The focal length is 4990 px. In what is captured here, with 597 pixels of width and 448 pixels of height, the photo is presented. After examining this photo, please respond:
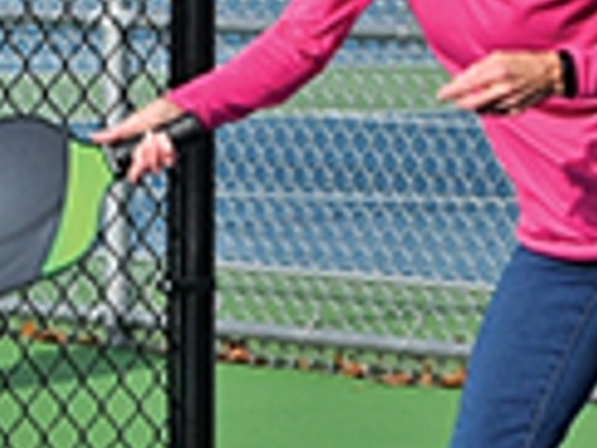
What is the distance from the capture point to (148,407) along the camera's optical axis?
45.6 feet

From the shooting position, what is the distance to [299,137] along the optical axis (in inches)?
938

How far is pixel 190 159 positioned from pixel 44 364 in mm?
4946

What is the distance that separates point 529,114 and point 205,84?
777mm

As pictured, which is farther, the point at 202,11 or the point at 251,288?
the point at 251,288

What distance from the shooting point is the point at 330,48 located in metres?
8.41

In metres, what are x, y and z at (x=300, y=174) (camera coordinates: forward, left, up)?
(21.74, -0.01, 0.22)

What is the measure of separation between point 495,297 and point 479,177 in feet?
45.0

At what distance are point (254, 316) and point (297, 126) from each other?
8369mm

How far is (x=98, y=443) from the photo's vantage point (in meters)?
13.1

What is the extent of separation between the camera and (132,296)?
1496cm

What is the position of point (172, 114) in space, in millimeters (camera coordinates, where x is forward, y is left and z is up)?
(8312, 209, 182)

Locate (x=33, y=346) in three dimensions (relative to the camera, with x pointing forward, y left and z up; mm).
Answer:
(15253, 808, -374)

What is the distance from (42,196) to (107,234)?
6129 mm

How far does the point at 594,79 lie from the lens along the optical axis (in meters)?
7.20

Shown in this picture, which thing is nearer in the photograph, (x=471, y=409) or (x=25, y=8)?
(x=471, y=409)

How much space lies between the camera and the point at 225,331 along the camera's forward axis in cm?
1501

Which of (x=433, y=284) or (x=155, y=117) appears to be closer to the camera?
(x=155, y=117)

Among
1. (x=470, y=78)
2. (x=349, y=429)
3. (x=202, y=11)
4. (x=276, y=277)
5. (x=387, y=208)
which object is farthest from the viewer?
(x=387, y=208)

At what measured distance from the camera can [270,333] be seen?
14.8 meters

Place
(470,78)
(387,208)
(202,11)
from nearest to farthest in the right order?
(470,78) → (202,11) → (387,208)

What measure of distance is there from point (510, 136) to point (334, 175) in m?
13.8

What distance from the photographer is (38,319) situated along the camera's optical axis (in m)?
14.3
